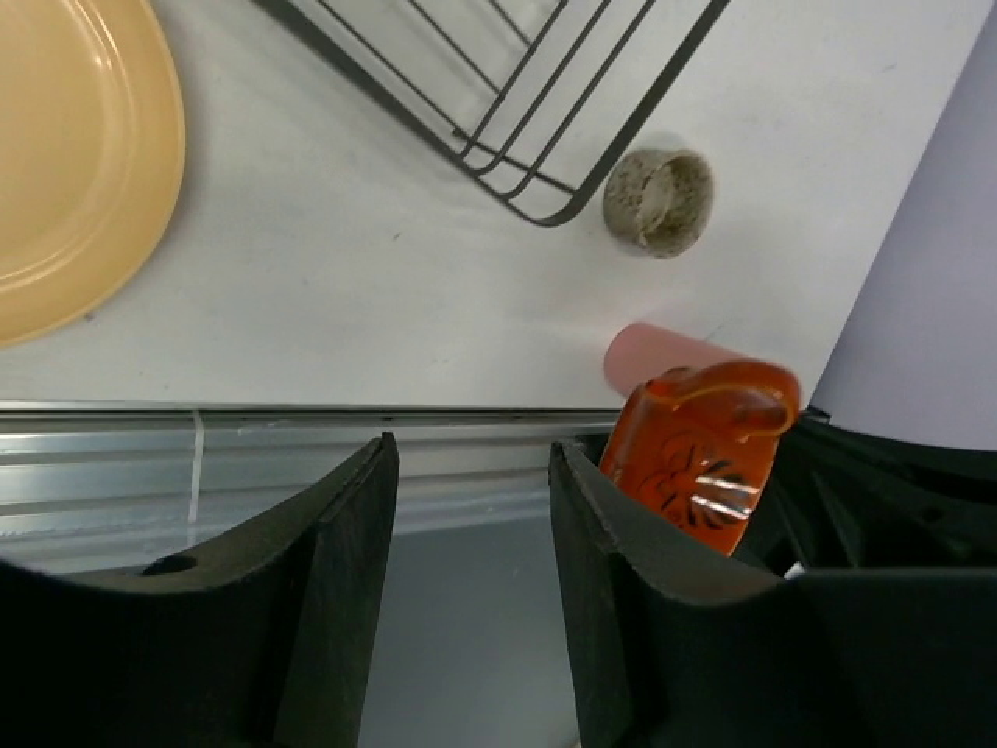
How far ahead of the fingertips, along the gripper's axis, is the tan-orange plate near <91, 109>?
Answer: 16.9 cm
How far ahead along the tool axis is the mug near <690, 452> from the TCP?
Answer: 4.2 cm
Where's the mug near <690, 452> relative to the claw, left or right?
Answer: right
